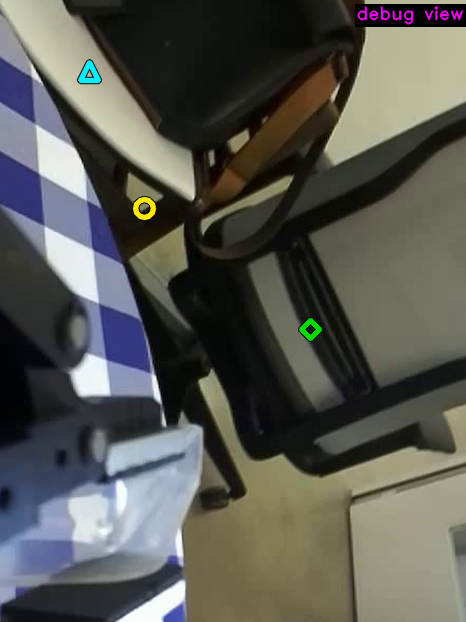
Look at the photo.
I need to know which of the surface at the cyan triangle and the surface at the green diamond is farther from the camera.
the surface at the green diamond
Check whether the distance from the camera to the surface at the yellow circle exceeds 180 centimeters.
nope
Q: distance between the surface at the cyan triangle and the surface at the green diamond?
55.4 centimeters
